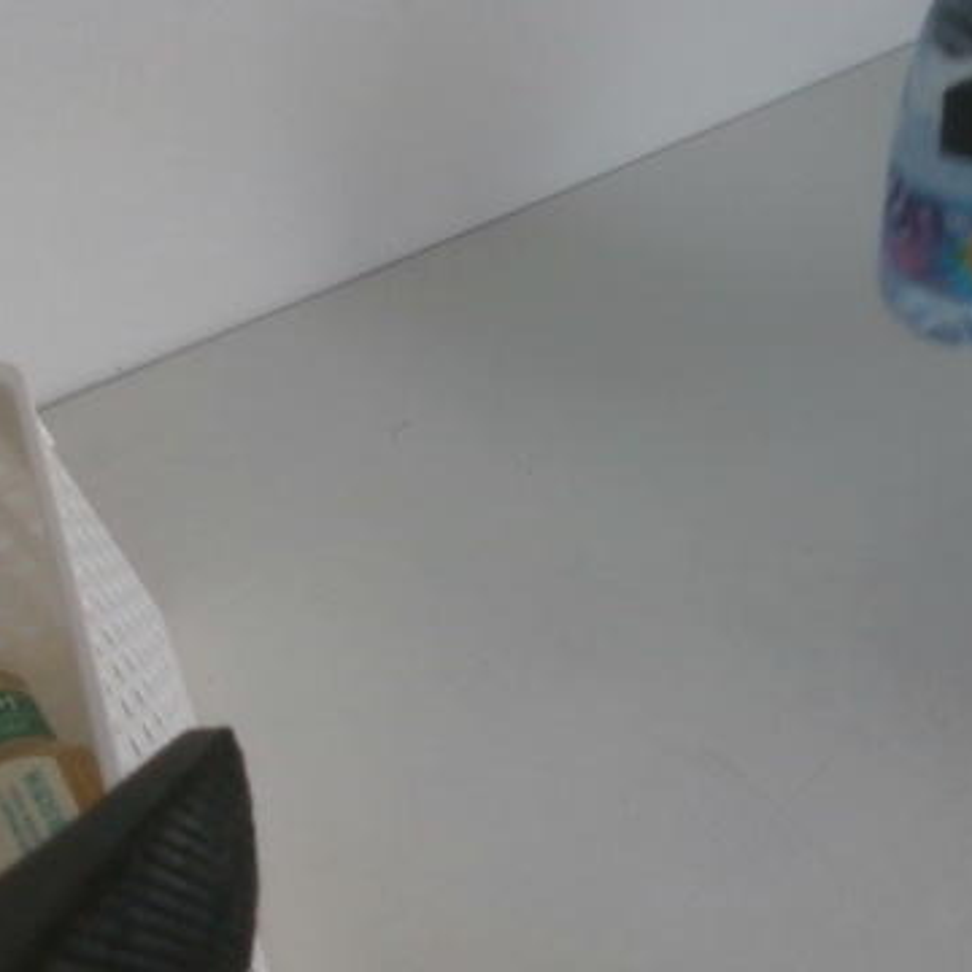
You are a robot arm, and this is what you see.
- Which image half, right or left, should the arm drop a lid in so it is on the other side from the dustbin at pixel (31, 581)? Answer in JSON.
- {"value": "right"}
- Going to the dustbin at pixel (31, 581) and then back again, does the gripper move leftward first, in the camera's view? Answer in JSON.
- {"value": "yes"}
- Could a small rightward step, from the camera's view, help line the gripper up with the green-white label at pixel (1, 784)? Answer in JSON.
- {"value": "no"}
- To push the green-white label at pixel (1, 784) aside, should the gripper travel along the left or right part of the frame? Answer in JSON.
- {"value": "left"}
